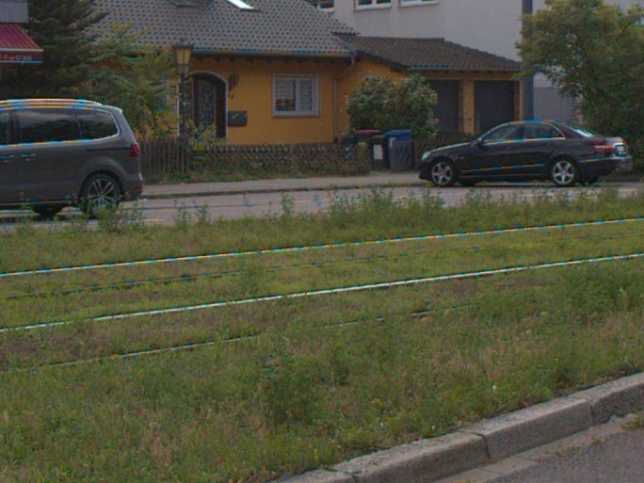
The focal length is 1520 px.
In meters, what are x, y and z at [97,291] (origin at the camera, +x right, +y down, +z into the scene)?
(-1.90, 0.40, 12.83)

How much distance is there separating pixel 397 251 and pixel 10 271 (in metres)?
4.09

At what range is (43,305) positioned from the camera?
11.8 m

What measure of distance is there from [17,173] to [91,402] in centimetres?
1442

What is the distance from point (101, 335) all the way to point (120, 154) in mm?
12608

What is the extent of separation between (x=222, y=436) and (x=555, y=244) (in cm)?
1055

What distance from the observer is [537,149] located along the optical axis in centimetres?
3442

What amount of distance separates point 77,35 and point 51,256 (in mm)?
22763

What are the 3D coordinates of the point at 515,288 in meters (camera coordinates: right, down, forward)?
(1.59, 0.36, 12.82)

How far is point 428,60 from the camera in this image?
48.5 m

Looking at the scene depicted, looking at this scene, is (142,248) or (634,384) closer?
(634,384)

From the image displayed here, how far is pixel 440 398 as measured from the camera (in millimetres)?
7260

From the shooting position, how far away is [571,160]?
34196mm

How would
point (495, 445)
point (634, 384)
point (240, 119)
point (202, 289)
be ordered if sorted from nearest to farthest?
point (495, 445) → point (634, 384) → point (202, 289) → point (240, 119)

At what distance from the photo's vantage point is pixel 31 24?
3747 cm

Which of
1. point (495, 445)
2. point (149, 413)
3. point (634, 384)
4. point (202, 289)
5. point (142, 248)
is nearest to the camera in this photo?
point (495, 445)

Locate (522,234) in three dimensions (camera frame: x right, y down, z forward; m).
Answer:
(2.34, -0.08, 18.13)

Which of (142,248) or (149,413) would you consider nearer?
(149,413)

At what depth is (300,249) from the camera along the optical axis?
645 inches

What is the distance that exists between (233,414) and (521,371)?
6.05 feet

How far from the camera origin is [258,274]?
13.9 m

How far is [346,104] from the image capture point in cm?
4996

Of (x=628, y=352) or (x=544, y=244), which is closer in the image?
(x=628, y=352)
